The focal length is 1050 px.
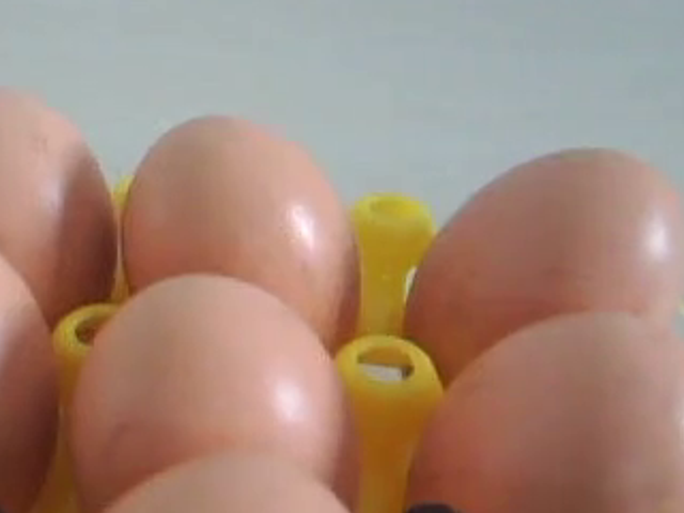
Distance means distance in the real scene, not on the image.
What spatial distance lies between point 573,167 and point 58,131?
0.294 ft

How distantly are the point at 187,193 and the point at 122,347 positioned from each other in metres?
0.041

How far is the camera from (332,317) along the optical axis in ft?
0.589

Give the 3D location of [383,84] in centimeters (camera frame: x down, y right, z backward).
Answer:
(-5.4, 1.3, -33.9)

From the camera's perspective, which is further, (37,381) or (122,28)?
(122,28)

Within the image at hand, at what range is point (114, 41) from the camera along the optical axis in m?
0.348

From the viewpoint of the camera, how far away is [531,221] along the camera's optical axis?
7.00 inches

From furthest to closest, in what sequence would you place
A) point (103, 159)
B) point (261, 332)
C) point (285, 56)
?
point (285, 56)
point (103, 159)
point (261, 332)

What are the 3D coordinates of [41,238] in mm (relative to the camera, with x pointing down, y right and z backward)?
(-3, -52, -178)

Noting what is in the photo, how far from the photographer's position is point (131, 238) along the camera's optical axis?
7.10 inches

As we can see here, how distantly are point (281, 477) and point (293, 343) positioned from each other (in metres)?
0.036

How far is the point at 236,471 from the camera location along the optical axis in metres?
0.109

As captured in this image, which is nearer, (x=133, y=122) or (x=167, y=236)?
(x=167, y=236)

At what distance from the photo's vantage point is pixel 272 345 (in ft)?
0.463

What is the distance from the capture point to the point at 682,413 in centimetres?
13.8

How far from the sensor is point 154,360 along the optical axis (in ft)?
0.449

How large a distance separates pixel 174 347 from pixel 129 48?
229mm

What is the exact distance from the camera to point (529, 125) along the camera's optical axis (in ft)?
1.070

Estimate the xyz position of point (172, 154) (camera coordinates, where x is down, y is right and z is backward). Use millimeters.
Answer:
(-17, -29, -177)

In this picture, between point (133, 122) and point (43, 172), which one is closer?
point (43, 172)

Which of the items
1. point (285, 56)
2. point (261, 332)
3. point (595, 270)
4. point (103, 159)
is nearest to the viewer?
point (261, 332)

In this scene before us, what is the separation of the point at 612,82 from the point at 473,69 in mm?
43

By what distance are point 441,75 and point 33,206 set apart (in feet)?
0.638
